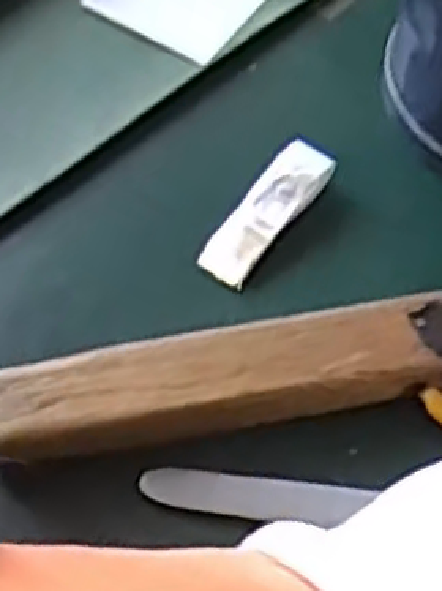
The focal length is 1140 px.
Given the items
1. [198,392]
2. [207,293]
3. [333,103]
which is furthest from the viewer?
[333,103]

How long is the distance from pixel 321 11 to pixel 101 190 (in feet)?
0.398

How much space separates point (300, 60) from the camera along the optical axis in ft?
1.463

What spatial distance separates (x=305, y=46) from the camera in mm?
449

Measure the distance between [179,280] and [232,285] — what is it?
18 mm

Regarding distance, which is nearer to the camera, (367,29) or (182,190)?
(182,190)

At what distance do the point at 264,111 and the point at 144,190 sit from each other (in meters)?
0.057

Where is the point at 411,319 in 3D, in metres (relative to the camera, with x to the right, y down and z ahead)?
(0.060, 0.008, 0.359)

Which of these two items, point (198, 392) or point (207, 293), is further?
point (207, 293)

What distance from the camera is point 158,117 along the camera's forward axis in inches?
16.86

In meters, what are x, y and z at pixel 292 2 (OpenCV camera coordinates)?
(0.029, -0.115, 0.460)

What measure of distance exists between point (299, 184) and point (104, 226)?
0.069m

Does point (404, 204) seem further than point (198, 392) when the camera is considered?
Yes

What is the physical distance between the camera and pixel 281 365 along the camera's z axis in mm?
347

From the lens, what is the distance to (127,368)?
1.132 ft

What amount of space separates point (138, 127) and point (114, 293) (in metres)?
0.072

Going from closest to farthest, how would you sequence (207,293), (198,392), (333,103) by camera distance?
(198,392), (207,293), (333,103)

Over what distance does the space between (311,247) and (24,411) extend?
0.123m

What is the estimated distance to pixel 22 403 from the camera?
1.107 feet

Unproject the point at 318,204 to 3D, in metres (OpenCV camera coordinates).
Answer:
(0.035, -0.032, 0.411)

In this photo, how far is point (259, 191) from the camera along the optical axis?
0.400m

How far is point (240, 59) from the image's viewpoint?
443 millimetres

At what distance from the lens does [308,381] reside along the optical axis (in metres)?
0.344
